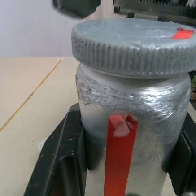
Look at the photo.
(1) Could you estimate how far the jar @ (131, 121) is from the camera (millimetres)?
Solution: About 56 millimetres.
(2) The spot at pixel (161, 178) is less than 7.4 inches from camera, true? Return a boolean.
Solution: True
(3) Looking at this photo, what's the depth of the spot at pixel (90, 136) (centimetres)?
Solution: About 6.8 centimetres.
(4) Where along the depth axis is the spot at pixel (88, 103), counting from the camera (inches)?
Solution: About 2.4 inches.
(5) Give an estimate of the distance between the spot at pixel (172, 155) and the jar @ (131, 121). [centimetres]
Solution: About 2.8 centimetres.
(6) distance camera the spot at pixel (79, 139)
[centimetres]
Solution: About 6.6 centimetres.
